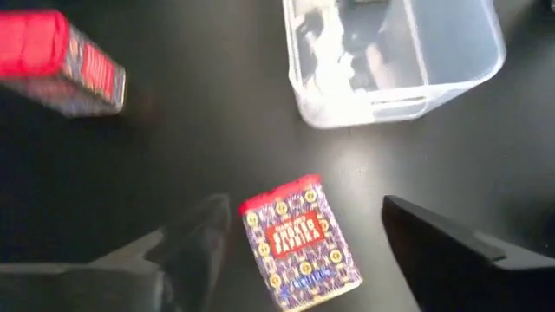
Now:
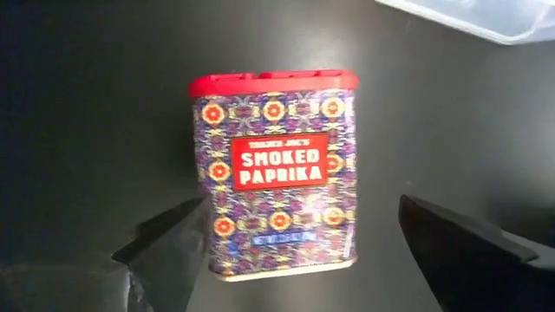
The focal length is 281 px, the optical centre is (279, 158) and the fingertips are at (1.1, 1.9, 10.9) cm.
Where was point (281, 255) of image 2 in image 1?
[313, 289]
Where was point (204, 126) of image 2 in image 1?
[250, 227]
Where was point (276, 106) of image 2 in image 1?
[281, 204]
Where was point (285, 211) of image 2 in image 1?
[306, 261]
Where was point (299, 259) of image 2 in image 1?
[324, 289]
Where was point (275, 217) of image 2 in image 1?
[302, 267]
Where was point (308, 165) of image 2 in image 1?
[310, 230]
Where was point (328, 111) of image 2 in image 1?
[309, 198]
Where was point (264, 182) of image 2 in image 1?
[290, 247]
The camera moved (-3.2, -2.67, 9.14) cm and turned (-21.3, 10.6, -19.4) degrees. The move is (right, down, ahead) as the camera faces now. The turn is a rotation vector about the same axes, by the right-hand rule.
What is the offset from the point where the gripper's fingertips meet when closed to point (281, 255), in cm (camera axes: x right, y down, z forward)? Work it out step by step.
Match in image 1: (313, 289)
Lens distortion: small
With the camera's turn undone = (313, 289) rotated by (21.3, -10.6, 19.4) degrees = (236, 173)
Parallax in y = 173 − 255 = -82 px
Pixels from centre = 173 − 158 = 15 px
Depth = (focal length × move down − pixels from centre × move ahead) ÷ parallax = (281 × (-2.67) − 15 × 9.14) ÷ (-82) = (-750.27 − 137.1) ÷ (-82) = -887.37 ÷ (-82) = 10.8 cm
Right of the camera = (x − centre x) × depth ÷ focal length = (281 − 279) × 10.8 ÷ 281 = 0.1 cm
Down from the camera = (y − centre y) × depth ÷ focal length = (255 − 158) × 10.8 ÷ 281 = 3.7 cm
Offset = (right, down, depth) − fingertips = (0.1, 3.7, 10.8) − (1.1, 1.9, 10.9) = (-1.0, 1.8, -0.1) cm
Between the fingers? maybe
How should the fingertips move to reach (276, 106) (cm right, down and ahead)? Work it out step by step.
Match in image 1: (281, 204)
Lens distortion: small
With the camera's turn undone = (281, 204) rotated by (21.3, -10.6, 19.4) degrees = (231, 89)
Parallax in x = 231 − 276 = -45 px
Pixels from centre = 231 − 279 = -48 px
Depth = (focal length × move right − pixels from centre × move ahead) ÷ parallax = (281 × (-3.2) − (-48) × 9.14) ÷ (-45) = (-899.2 − (-438.72)) ÷ (-45) = -460.48 ÷ (-45) = 10.2 cm
Right of the camera = (x − centre x) × depth ÷ focal length = (276 − 279) × 10.2 ÷ 281 = -0.1 cm
Down from the camera = (y − centre y) × depth ÷ focal length = (106 − 158) × 10.2 ÷ 281 = -1.9 cm
Offset = (right, down, depth) − fingertips = (-0.1, -1.9, 10.2) − (1.1, 1.9, 10.9) = (-1.2, -3.8, -0.7) cm
Between the fingers? no
